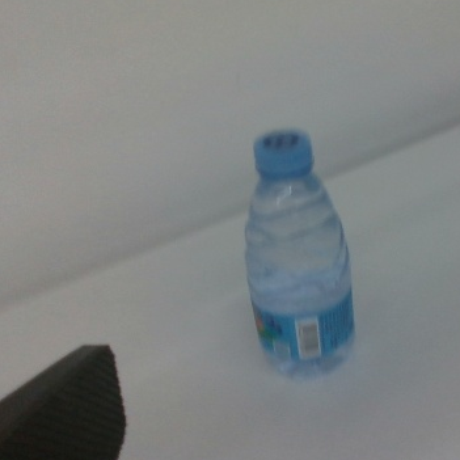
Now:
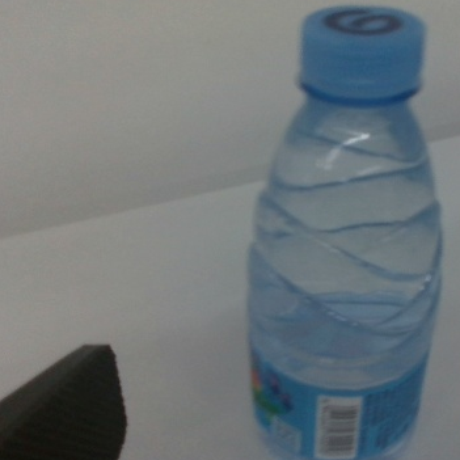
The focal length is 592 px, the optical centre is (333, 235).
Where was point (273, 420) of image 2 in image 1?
[273, 343]
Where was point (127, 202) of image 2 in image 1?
[141, 245]
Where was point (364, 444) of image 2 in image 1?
[325, 347]
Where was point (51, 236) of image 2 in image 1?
[102, 276]
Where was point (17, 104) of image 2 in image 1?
[62, 192]
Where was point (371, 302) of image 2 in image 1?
[311, 266]
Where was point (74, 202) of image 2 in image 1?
[105, 252]
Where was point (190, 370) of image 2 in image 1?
[217, 335]
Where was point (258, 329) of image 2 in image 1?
[257, 293]
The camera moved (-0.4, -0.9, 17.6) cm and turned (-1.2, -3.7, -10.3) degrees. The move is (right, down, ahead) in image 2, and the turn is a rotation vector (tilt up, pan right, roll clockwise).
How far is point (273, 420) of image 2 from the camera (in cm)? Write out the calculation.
In image 1: (273, 343)
Lens distortion: small
Corrected for the turn = (273, 343) rotated by (1.2, 3.7, 10.3) degrees = (294, 321)
Disparity in y = 321 - 420 = -99 px
Pixels from centre = 321 - 235 = 86 px
Depth = (focal length * move down - pixels from centre * move ahead) / disparity = (592 * (-0.9) - 86 * 17.6) / (-99) = (-532.8 - 1513.6) / (-99) = -2046.4 / (-99) = 20.7 cm
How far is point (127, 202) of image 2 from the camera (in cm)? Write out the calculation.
In image 1: (141, 245)
Lens distortion: small
Corrected for the turn = (141, 245) rotated by (1.2, 3.7, 10.3) degrees = (185, 202)
Disparity in x = 185 - 127 = 58 px
Pixels from centre = 185 - 333 = -148 px
Depth = (focal length * move right - pixels from centre * move ahead) / disparity = (592 * (-0.4) - (-148) * 17.6) / 58 = (-236.8 - (-2604.8)) / 58 = 2368 / 58 = 40.8 cm
